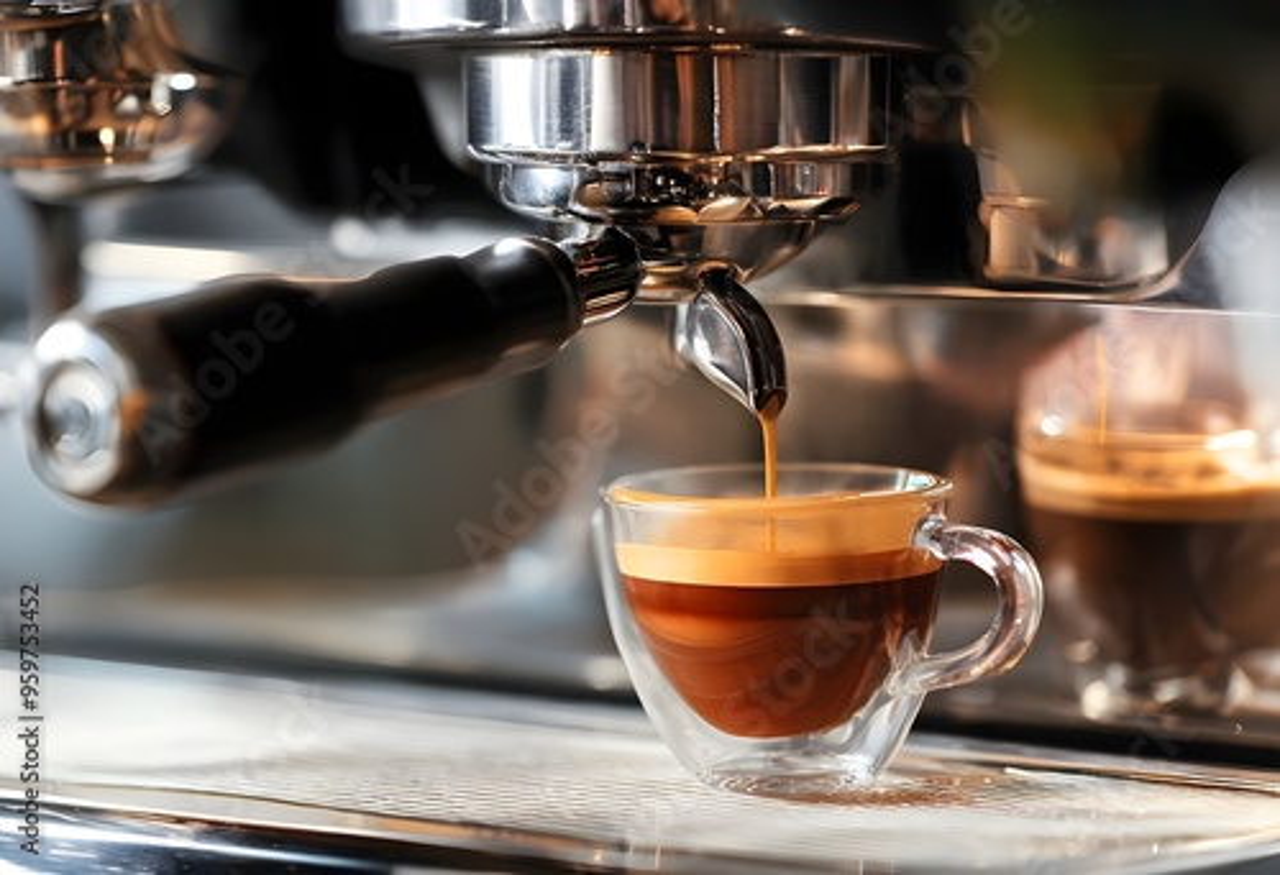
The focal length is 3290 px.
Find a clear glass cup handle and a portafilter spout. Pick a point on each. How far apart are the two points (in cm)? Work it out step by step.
Clear glass cup handle: pixel (1007, 612), depth ≈ 62.0 cm
Portafilter spout: pixel (733, 344), depth ≈ 61.0 cm
Offset in the image plane ≈ 7.2 cm
Depth offset = 62.0 - 61.0 = 1.0 cm
Straight-line distance = sqrt(offset in the image plane^2 + depth offset^2) = sqrt(7.2^2 + 1.0^2) = 7.3 cm
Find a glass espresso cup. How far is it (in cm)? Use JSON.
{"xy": [797, 615], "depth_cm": 60.7}
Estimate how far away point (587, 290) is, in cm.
56.1
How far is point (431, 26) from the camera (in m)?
0.575
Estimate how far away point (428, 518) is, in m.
0.711
